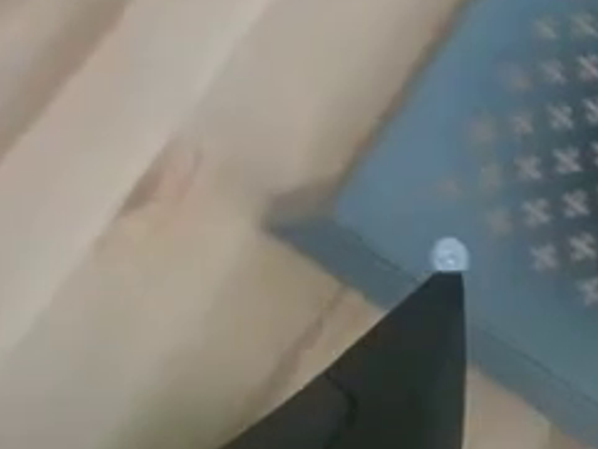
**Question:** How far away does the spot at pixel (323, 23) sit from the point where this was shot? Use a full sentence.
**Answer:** The z-distance from the camera to the spot at pixel (323, 23) is 340 mm.

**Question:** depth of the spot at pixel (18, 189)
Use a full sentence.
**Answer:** The depth of the spot at pixel (18, 189) is 324 mm.

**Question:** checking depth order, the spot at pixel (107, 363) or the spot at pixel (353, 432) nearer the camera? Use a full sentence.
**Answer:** Weighing the spot at pixel (107, 363) against the spot at pixel (353, 432) for camera distance, the nearer is the spot at pixel (353, 432).

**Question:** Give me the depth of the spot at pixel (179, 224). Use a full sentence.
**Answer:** Looking through the camera, the spot at pixel (179, 224) is about 332 mm away.

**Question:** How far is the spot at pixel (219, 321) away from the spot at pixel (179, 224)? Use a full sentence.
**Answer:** The actual distance between the spot at pixel (219, 321) and the spot at pixel (179, 224) is close to 41 mm.

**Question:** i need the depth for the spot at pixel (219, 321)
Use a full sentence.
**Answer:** The camera is separated from the spot at pixel (219, 321) by 335 mm.

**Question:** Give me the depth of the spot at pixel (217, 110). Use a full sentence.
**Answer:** The image puts the spot at pixel (217, 110) at a depth of 334 mm.

